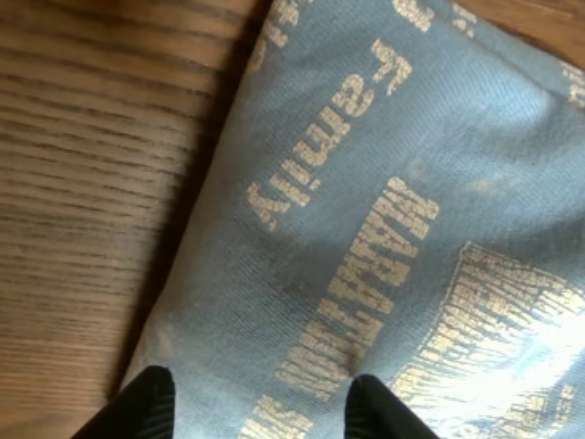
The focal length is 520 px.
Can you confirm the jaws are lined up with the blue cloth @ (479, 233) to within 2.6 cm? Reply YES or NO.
NO.
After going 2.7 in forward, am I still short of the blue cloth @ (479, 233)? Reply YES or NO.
NO.
